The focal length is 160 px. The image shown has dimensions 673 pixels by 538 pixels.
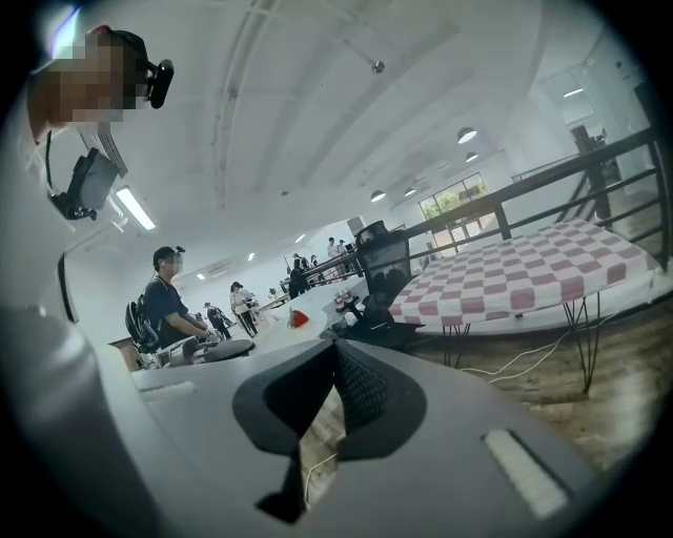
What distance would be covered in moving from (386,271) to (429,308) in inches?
29.60

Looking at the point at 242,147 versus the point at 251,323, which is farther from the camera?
the point at 251,323

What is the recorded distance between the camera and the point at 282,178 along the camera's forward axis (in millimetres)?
3966

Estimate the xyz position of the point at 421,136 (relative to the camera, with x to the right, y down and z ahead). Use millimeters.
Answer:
(2499, -3942, 3692)

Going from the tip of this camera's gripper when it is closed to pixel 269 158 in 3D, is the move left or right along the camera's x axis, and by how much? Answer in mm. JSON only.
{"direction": "left", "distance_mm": 1555}

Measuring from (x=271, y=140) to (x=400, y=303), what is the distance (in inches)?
145.91

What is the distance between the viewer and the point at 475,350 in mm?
974

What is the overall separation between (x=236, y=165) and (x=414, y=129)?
15.467 feet

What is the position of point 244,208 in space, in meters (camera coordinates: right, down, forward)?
(-2.640, -1.629, 3.967)

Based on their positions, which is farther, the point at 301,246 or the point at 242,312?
the point at 301,246

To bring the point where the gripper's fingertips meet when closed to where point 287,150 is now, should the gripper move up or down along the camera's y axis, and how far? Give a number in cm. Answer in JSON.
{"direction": "up", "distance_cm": 270.9}

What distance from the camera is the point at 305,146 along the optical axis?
3215 millimetres

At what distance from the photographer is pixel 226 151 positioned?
6.943ft

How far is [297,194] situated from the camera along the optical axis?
4.679m

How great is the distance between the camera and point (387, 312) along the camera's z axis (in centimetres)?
114.6

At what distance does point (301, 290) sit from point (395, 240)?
2.087 metres

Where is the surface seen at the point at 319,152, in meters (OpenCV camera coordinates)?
(-0.497, -2.949, 3.612)

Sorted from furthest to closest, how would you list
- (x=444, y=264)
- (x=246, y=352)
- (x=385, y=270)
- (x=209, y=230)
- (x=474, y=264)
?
(x=209, y=230) → (x=385, y=270) → (x=444, y=264) → (x=474, y=264) → (x=246, y=352)

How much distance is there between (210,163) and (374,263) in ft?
11.076

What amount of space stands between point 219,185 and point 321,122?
260.9 centimetres

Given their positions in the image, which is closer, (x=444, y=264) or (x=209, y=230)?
(x=444, y=264)

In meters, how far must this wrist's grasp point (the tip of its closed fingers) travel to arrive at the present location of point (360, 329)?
1.254

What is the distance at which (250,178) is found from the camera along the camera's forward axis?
10.992 feet

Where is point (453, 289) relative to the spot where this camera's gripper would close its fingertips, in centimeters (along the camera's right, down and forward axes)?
(53.4, 5.3, 52.6)

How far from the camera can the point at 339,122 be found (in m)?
2.829

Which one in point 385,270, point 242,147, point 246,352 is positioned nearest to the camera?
point 246,352

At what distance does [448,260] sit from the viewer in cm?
99.0
